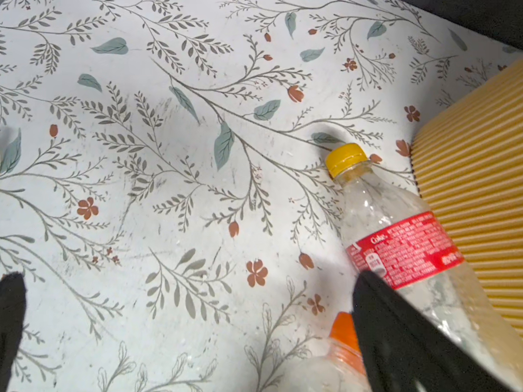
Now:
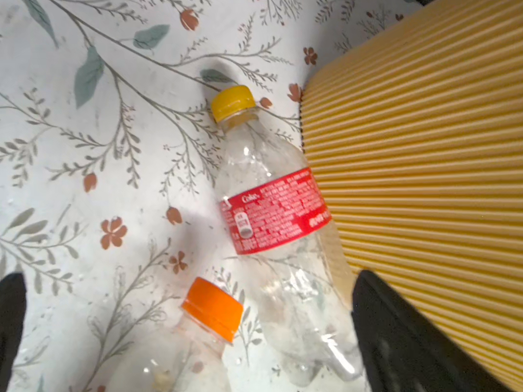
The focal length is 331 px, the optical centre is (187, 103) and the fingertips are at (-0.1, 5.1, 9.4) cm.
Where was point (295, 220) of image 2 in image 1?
[427, 257]
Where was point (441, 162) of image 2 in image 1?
out of view
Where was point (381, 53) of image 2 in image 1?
[484, 103]
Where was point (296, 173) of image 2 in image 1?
[420, 215]
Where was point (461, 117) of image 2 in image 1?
out of view
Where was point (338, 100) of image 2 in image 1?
[450, 149]
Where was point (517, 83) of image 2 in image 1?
out of view
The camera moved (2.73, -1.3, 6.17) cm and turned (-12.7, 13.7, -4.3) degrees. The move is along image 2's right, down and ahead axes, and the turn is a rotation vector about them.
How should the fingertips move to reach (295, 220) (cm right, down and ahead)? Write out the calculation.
In image 1: (427, 257)
Lens distortion: small
Without the rotation = (427, 257) rotated by (12.7, -13.7, 4.3) degrees = (304, 174)
Disparity in y = 174 - 220 = -46 px
Pixels from centre = 174 - 103 = 71 px
Depth = (focal length × move down - pixels from centre × move ahead) / disparity = (331 × (-1.3) - 71 × 6.17) / (-46) = (-430.3 - 438.07) / (-46) = -868.37 / (-46) = 18.9 cm
Right of the camera ≈ 6.1 cm
Down from the camera ≈ 6.3 cm
Offset = (right, down, depth) - fingertips = (6.1, 6.3, 18.9) - (-0.1, 5.1, 9.4) = (6.2, 1.2, 9.5) cm
Between the fingers? no
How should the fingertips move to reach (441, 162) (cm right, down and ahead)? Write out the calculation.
In image 1: out of view, so can't triangulate
Estimated depth ≈ 16.6 cm
Right of the camera ≈ 12.7 cm
Down from the camera ≈ 2.8 cm
Offset = (right, down, depth) - fingertips = (12.7, 2.8, 16.6) - (-0.1, 5.1, 9.4) = (12.8, -2.3, 7.2) cm
Between the fingers? no
